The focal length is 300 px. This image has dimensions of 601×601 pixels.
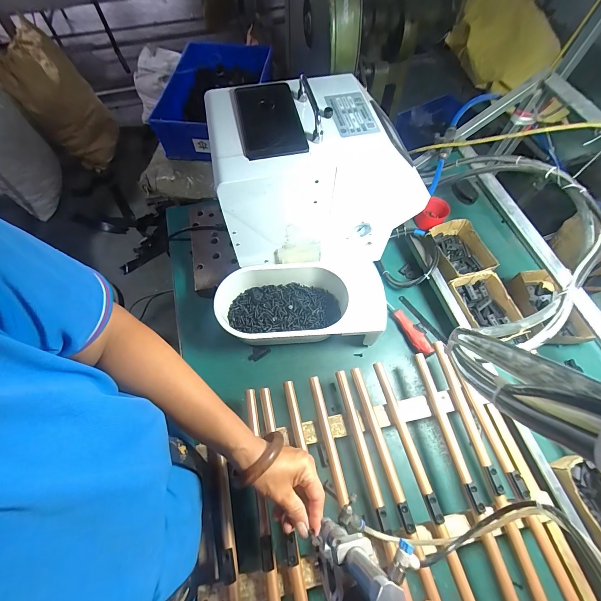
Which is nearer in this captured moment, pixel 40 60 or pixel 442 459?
pixel 442 459

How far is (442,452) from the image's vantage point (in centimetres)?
50.6

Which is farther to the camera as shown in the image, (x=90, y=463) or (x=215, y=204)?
(x=215, y=204)

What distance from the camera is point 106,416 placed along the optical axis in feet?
0.78

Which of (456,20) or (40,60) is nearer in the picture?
(456,20)

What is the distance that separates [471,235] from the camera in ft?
2.18

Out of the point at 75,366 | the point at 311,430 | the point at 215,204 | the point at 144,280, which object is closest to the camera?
the point at 75,366

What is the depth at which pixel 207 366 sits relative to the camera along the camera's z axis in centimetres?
58.7

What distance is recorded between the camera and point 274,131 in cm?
52.8

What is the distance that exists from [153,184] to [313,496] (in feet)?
3.97

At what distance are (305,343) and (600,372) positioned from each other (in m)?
0.55

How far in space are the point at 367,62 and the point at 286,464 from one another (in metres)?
0.97

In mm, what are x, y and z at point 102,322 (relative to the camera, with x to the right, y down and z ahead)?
(-202, 22, 306)

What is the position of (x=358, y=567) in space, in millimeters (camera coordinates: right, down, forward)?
(42, 194, 219)

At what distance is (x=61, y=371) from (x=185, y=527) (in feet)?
0.78

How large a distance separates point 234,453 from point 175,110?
1125 mm

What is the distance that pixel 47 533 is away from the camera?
17.9 centimetres

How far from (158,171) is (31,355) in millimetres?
1153

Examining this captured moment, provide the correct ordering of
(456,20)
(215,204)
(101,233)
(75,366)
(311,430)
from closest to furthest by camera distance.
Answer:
(75,366) < (311,430) < (215,204) < (456,20) < (101,233)

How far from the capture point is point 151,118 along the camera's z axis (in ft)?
3.46

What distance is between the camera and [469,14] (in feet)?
2.99

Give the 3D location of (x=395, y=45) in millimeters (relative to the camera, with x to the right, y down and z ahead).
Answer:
(279, -749, 884)

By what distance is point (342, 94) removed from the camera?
0.48 m
